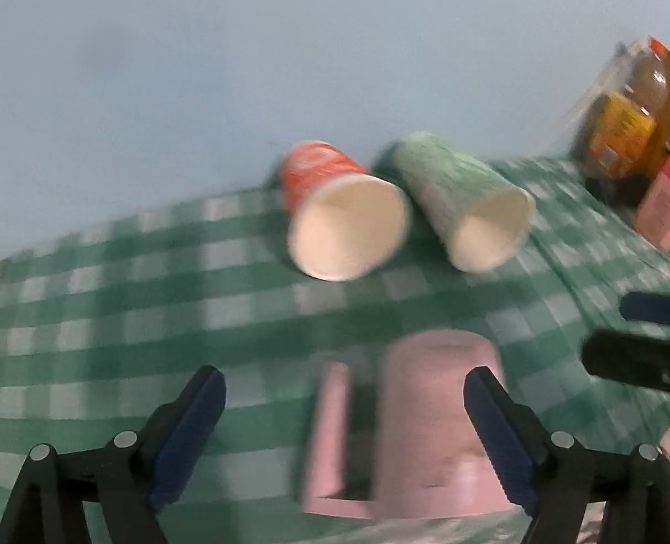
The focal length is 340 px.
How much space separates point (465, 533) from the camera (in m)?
0.148

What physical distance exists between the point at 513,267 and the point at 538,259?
0.036m

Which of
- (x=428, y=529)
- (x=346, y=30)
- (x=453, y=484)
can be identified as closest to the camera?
(x=453, y=484)

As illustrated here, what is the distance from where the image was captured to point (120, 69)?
0.193 m

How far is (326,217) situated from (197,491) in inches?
9.26

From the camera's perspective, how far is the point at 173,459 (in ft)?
0.222

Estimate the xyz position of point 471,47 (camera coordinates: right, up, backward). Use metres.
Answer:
(0.136, 0.228, -0.269)

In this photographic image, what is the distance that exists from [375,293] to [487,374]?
161 millimetres

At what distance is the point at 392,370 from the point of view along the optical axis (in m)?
0.167

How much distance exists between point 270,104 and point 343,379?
0.232 m

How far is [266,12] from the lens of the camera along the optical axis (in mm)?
203

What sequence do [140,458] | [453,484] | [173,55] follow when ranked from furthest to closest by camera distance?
1. [173,55]
2. [453,484]
3. [140,458]

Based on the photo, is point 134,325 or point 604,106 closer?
point 134,325

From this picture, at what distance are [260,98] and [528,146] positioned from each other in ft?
1.202

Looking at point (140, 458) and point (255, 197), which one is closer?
point (140, 458)

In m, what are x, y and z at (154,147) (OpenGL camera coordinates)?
(-0.162, 0.111, -0.259)

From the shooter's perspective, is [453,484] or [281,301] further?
[281,301]

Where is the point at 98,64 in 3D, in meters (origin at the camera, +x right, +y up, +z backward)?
(-0.186, 0.163, -0.180)

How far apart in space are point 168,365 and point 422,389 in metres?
0.166

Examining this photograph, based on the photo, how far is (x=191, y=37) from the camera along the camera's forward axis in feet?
0.651

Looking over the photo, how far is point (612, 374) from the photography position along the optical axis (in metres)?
0.090

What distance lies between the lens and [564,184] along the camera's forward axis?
380mm

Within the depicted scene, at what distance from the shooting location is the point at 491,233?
0.287m
